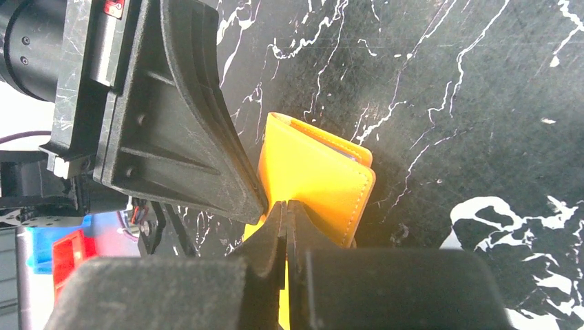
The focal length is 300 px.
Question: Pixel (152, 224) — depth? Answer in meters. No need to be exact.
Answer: 0.37 metres

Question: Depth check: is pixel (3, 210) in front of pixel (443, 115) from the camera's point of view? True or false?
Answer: false

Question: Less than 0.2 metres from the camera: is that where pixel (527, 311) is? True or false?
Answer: true

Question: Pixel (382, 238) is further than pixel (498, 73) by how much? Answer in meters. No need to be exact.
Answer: 0.04 metres

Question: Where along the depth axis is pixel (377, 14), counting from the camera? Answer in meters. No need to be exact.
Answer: 0.13 metres

